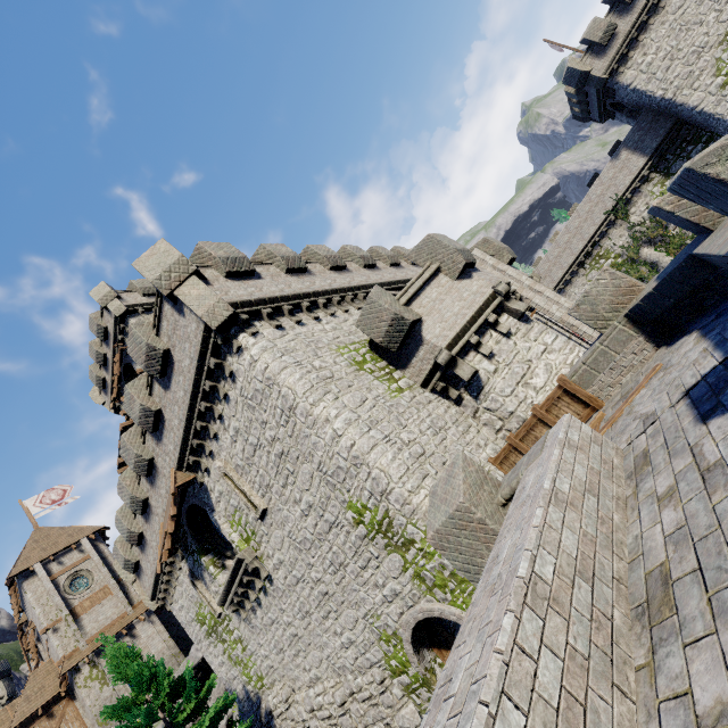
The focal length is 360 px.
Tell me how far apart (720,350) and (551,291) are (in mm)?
11966

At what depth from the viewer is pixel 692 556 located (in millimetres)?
3189

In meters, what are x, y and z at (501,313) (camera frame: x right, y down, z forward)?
(4.97, -1.83, 13.19)

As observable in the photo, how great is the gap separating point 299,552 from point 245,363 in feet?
22.2

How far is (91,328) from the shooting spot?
28.1 m

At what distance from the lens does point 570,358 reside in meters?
12.3

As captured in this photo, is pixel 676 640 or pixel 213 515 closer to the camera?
pixel 676 640

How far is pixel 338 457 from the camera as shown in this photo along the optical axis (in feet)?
33.9

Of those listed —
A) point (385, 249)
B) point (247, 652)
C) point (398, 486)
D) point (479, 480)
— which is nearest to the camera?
point (479, 480)

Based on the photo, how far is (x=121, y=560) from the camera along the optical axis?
68.4 ft

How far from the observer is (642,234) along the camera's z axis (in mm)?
32188

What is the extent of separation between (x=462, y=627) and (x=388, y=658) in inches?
400

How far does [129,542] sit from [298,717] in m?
12.1

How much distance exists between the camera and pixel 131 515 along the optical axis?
19453 millimetres

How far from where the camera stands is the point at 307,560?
1239 cm

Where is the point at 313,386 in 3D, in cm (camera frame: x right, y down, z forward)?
(-151, 66, 1084)

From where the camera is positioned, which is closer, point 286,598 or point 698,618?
point 698,618

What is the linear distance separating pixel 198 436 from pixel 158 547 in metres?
7.27

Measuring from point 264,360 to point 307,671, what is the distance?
12.6 metres

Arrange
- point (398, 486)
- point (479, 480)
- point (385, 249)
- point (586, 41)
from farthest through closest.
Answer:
point (586, 41), point (385, 249), point (398, 486), point (479, 480)

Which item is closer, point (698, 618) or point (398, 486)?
point (698, 618)

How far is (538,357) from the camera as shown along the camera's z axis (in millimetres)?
12406

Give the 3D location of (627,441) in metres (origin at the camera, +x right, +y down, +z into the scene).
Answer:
(4.52, 1.34, 6.25)
